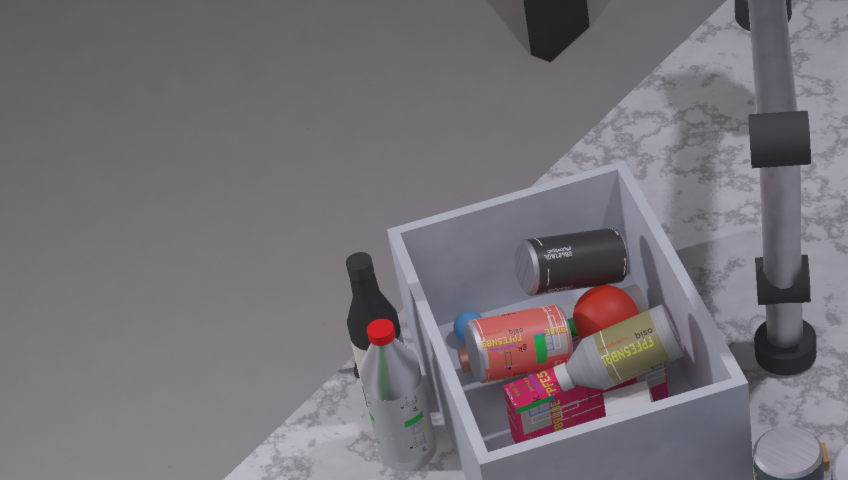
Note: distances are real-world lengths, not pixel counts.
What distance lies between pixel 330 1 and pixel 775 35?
212.4cm

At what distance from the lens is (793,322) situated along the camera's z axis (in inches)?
92.92

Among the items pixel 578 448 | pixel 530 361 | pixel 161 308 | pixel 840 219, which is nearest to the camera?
pixel 578 448

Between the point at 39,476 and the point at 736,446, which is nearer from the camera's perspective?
the point at 736,446

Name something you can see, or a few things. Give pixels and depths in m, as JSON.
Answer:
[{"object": "can", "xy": [571, 261], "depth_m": 2.364}]

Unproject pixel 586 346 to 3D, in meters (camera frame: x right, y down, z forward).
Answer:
(0.181, 0.119, 2.275)

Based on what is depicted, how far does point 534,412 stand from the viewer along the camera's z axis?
231.8 centimetres

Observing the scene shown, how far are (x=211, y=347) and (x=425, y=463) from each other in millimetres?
1224

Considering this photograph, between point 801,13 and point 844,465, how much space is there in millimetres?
859

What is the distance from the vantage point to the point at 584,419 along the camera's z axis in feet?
7.725

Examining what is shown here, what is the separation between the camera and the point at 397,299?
3565 mm

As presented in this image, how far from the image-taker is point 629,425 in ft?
7.106

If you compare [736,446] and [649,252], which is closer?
[736,446]

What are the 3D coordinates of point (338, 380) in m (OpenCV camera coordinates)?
(-0.105, 0.172, 2.505)

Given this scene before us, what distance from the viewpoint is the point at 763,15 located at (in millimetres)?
2281

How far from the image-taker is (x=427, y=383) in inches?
97.59

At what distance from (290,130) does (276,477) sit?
163.6 centimetres

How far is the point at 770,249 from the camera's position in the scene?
2.246m
